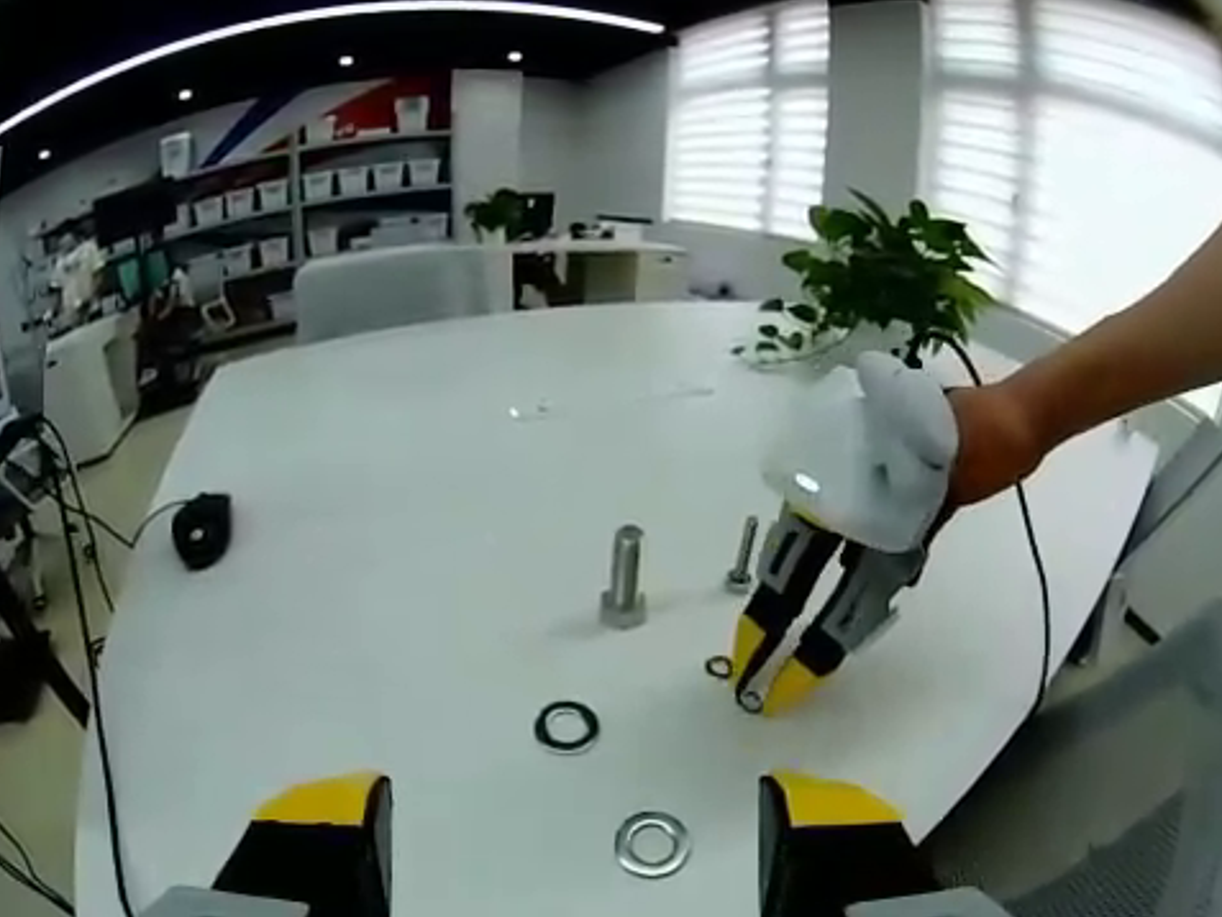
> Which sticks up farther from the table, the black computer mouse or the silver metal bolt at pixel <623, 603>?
the silver metal bolt
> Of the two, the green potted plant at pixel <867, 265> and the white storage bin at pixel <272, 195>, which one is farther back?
the white storage bin
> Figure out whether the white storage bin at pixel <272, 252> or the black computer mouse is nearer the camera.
the black computer mouse
